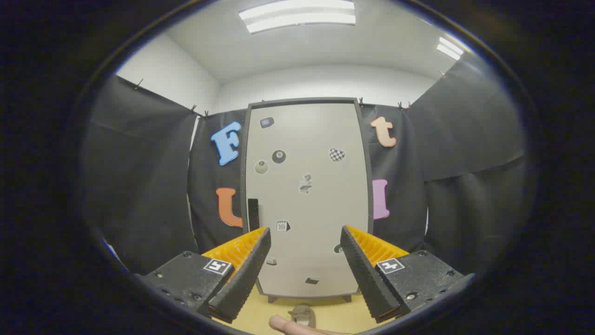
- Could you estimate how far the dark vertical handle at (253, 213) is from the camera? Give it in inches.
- 16.0 in.
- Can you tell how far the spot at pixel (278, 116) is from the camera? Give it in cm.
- 47.2 cm.
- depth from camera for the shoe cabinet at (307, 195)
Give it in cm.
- 40.6 cm.
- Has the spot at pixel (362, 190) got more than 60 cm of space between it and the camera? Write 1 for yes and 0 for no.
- 0
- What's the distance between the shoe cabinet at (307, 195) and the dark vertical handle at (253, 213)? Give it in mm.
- 171 mm.
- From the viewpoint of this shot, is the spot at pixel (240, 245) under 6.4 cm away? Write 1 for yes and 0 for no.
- 0
